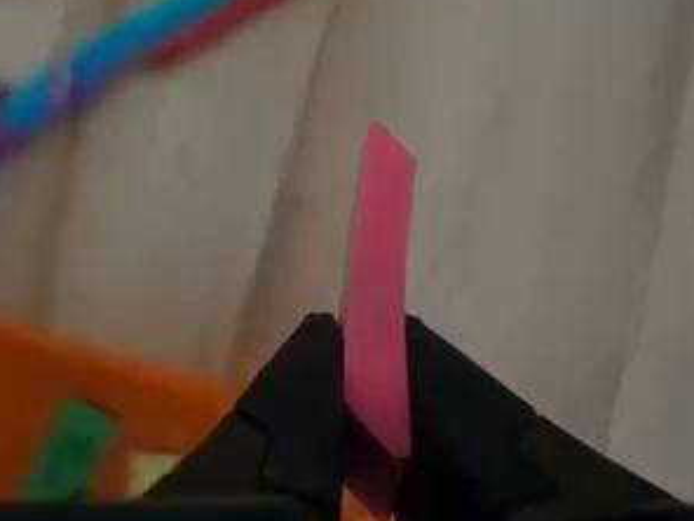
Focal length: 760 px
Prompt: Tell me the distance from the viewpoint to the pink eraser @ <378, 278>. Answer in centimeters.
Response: 9.5cm

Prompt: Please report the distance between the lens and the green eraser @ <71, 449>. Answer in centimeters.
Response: 25.2cm

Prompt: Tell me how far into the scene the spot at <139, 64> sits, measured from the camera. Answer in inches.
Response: 10.5in

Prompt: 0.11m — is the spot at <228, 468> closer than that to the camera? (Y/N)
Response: Y

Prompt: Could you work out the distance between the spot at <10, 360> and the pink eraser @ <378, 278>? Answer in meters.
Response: 0.196m

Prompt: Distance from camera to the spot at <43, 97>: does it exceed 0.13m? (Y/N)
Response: Y

